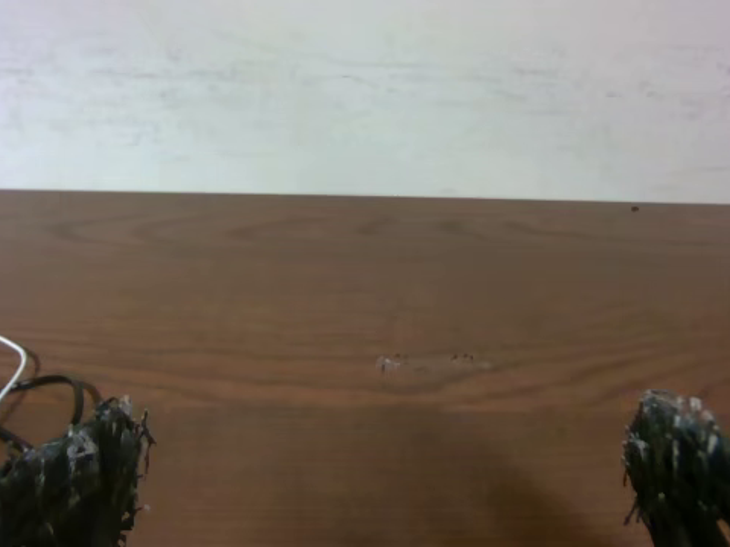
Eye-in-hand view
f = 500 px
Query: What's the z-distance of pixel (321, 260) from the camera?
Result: Approx. 46.9 cm.
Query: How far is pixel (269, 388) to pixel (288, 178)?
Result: Approx. 33.0 cm.
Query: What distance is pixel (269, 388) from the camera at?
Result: Approx. 32.4 cm.
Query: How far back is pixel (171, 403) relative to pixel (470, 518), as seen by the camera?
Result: Approx. 6.7 cm.
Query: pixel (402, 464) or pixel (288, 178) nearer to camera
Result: Pixel (402, 464).
